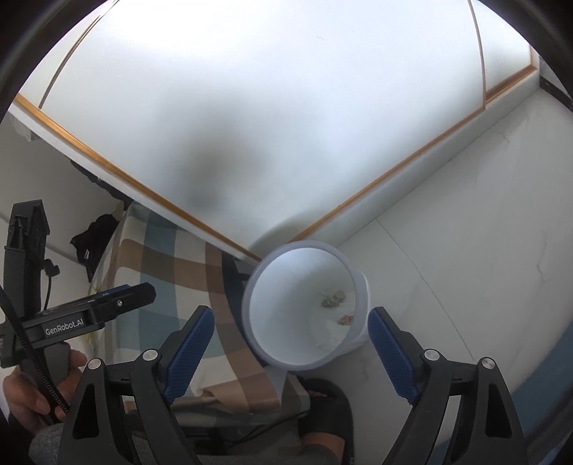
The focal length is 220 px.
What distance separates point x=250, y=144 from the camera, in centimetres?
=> 29.1 cm or so.
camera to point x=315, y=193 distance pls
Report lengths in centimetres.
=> About 41.1 cm from the camera.
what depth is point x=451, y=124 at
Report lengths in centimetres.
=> Somewhere near 37.1 cm.
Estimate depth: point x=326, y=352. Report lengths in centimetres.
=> Depth: 43.5 cm.
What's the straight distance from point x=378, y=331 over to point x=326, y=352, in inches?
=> About 15.3 in apart.
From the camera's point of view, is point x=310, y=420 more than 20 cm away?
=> Yes
